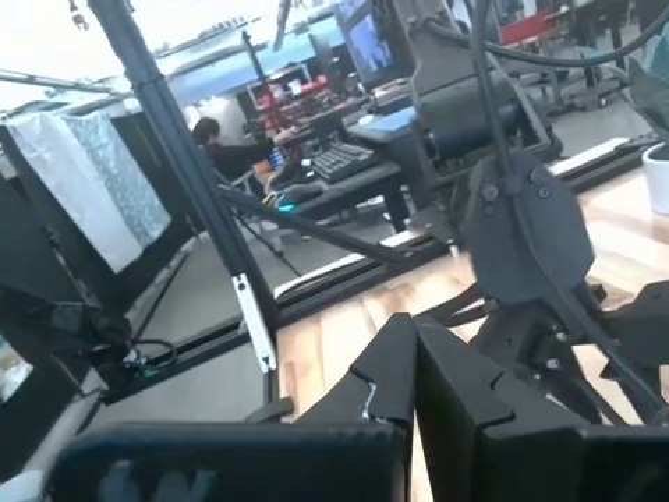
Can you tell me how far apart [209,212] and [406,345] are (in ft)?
1.989

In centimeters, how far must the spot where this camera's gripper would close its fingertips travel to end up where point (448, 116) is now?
21.7

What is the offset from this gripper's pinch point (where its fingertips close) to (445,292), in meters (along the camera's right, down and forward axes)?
(0.135, 0.038, 0.508)

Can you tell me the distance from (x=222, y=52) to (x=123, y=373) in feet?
10.816

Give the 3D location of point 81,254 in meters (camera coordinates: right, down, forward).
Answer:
(-1.986, 0.027, 3.704)

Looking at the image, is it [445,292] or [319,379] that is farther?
[445,292]

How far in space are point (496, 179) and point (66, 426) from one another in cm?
317.7

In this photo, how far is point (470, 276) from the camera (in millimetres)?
628

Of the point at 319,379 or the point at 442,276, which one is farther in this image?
the point at 442,276

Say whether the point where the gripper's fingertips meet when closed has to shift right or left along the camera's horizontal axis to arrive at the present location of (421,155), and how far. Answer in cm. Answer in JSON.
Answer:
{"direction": "right", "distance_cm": 4.0}

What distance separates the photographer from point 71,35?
321.2 cm

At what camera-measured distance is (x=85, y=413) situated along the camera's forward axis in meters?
2.781

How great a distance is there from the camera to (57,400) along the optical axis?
2.881m

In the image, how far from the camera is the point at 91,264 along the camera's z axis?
12.338ft

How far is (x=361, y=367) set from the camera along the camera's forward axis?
0.246 ft

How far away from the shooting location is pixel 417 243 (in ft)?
2.511

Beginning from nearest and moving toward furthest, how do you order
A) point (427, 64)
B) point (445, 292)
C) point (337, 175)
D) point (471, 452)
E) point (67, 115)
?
point (471, 452) → point (427, 64) → point (445, 292) → point (337, 175) → point (67, 115)

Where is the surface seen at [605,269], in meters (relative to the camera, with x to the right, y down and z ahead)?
(0.323, 0.022, 0.512)

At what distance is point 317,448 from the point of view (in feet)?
0.113

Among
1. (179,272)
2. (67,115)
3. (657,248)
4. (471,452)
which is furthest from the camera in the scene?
(179,272)

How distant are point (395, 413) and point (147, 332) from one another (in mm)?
3755

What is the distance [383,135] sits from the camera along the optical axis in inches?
46.83

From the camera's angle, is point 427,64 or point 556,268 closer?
point 556,268

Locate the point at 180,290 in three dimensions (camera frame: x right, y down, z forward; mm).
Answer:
(-1354, 352, 4109)

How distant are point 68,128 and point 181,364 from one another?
3.871 m

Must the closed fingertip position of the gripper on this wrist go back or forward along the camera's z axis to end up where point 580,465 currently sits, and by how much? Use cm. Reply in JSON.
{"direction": "back", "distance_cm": 7.2}

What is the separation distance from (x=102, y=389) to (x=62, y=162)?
11.722ft
